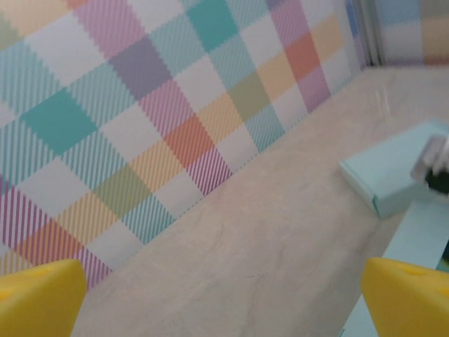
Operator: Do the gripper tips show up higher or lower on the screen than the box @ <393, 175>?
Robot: lower
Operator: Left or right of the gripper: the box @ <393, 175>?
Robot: right
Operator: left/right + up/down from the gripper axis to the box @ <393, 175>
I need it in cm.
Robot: right by 23.9, down by 10.2
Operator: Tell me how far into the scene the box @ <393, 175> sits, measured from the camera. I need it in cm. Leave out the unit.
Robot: 37.8
